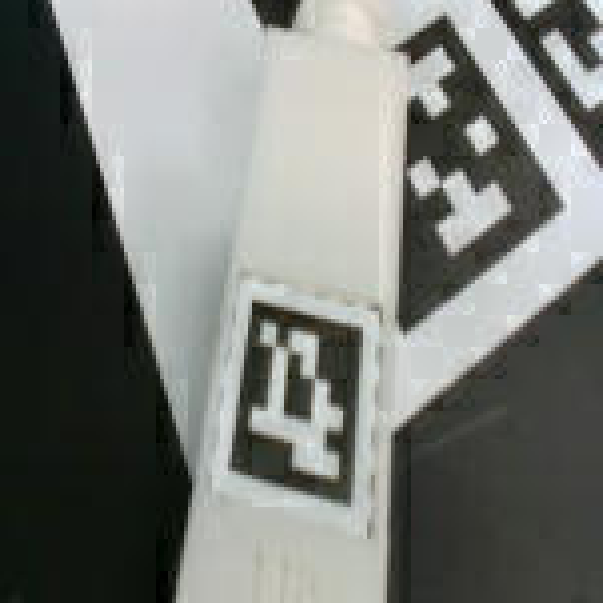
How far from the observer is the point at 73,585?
0.394 ft

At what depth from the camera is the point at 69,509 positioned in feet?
0.41

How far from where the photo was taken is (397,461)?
0.13 meters

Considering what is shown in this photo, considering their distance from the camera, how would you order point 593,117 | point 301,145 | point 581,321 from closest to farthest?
1. point 301,145
2. point 581,321
3. point 593,117

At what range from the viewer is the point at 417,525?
0.13 m

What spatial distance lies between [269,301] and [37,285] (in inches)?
2.67

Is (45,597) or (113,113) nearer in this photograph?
(45,597)

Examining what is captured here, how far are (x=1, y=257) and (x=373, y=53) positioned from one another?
0.09 meters

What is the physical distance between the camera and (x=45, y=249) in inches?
5.90

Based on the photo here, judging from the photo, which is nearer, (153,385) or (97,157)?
(153,385)

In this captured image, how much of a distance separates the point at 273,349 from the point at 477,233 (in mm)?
70

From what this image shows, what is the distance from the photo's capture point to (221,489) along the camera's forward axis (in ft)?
0.31

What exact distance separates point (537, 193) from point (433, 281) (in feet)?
0.10

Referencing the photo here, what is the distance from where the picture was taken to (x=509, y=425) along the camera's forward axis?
13.7 cm

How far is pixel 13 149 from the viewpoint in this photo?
0.16m

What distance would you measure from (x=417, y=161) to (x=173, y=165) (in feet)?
0.20

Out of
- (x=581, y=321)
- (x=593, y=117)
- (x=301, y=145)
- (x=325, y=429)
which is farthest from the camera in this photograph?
(x=593, y=117)

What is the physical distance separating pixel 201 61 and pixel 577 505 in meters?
0.11

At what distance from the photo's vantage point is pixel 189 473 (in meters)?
0.13

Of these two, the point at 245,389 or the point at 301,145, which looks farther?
the point at 301,145

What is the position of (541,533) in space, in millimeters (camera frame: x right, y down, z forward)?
(47, 26, 128)

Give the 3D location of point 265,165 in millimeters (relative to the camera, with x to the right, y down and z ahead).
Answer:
(-7, -15, 121)

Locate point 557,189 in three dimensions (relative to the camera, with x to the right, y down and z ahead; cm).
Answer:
(6.3, -1.5, 16.2)
